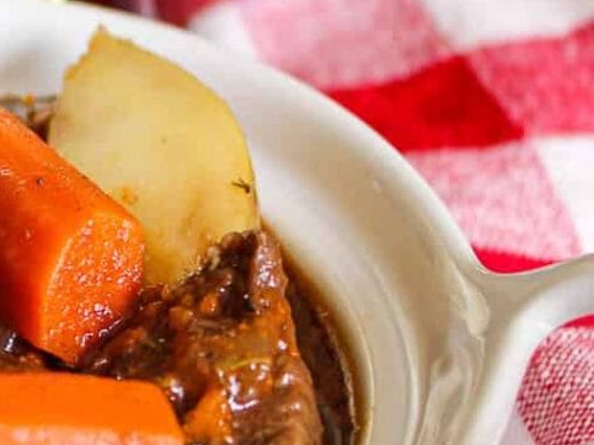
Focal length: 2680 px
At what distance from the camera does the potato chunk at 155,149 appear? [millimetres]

309mm

